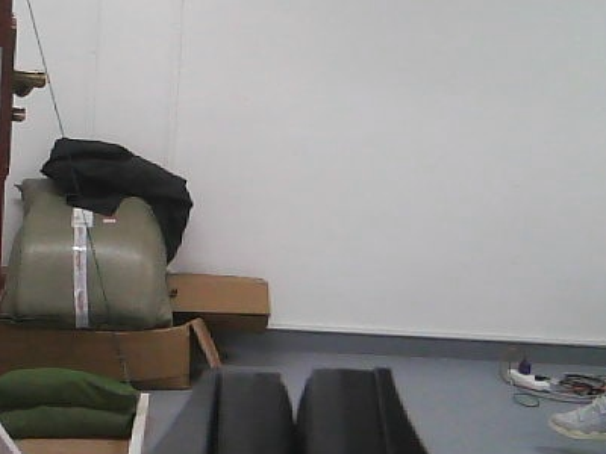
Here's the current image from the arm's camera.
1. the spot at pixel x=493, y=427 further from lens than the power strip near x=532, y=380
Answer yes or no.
no
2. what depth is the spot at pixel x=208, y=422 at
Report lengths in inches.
The depth is 3.8in.
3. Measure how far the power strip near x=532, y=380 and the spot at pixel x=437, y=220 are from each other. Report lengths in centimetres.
It comes to 82.8cm.
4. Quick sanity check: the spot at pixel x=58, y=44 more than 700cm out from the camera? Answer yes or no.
no
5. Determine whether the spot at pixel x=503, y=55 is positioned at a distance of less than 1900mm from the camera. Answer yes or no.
no
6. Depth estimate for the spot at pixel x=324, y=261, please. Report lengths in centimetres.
I'd say 346.5cm.
